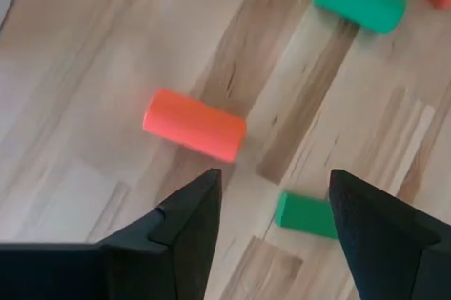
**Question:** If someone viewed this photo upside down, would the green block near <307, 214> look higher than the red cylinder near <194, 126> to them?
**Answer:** yes

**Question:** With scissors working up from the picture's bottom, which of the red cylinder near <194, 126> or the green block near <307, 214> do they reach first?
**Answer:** the green block

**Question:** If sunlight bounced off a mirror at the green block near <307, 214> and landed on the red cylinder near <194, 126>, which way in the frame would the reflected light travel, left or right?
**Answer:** left

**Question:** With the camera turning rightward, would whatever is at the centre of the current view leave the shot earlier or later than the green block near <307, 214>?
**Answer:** earlier

